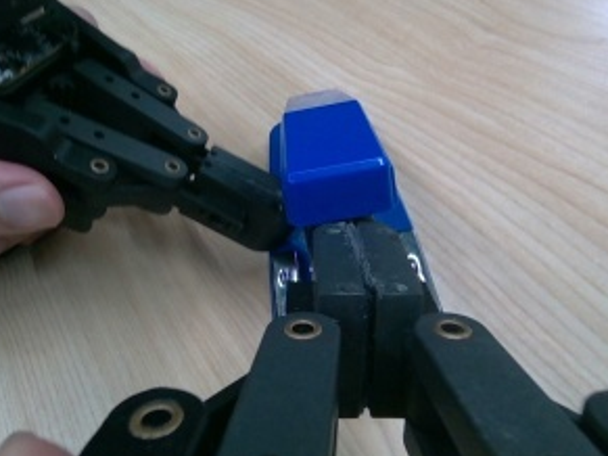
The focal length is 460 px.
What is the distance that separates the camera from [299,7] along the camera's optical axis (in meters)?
0.32

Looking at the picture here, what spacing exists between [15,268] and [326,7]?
0.25 meters

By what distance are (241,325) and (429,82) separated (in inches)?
6.49

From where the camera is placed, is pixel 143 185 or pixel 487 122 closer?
pixel 143 185

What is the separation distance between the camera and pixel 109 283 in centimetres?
19.1

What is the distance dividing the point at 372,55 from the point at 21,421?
0.24 metres

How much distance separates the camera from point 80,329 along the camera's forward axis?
178 millimetres

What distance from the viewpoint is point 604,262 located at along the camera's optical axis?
0.527ft

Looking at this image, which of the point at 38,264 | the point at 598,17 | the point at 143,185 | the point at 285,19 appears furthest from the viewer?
the point at 285,19

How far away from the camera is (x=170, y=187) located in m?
0.14

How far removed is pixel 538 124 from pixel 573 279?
86 millimetres

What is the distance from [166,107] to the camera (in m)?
0.16

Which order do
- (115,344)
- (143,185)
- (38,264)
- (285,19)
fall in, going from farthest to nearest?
(285,19)
(38,264)
(115,344)
(143,185)

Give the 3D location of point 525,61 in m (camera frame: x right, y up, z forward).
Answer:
(0.120, 0.090, 0.243)

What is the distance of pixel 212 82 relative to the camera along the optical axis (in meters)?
0.28

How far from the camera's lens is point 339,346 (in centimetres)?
6.6

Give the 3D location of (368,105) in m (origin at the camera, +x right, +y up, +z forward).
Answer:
(0.034, 0.064, 0.239)

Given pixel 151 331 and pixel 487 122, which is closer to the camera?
pixel 151 331

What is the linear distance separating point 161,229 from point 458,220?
0.13m

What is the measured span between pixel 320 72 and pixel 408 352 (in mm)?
222

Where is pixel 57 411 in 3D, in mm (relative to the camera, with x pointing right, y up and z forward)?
(-85, -63, 158)

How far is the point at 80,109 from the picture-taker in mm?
159
